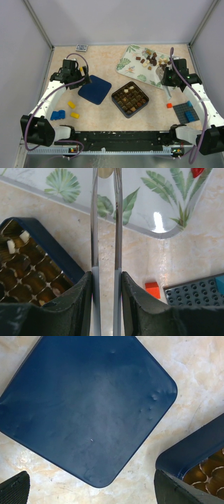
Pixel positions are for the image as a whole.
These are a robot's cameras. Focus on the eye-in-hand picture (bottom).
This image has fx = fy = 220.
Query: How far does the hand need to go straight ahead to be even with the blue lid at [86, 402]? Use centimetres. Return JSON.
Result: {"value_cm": 13.3}
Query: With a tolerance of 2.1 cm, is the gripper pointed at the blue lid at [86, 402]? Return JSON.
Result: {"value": false}
